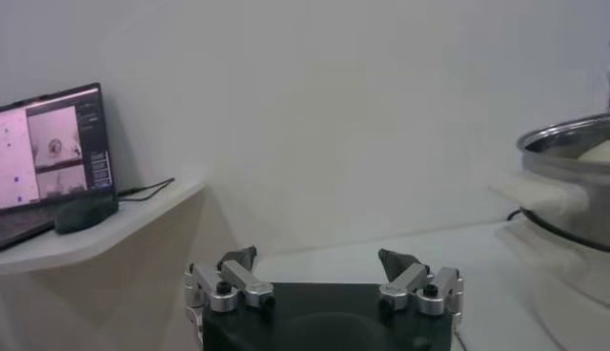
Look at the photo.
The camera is thirty-one centimetres above the table.
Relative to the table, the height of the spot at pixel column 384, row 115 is twenty-five centimetres.
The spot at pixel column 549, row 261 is thirteen centimetres above the table.
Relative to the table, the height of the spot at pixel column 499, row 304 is zero centimetres.
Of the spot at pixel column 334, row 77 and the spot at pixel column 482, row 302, the spot at pixel column 482, row 302 is lower.
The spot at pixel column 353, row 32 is forty-two centimetres above the table.
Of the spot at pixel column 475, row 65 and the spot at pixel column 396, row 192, the spot at pixel column 396, row 192 is lower.
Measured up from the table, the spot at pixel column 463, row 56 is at thirty-two centimetres.
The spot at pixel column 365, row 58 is thirty-seven centimetres above the table.
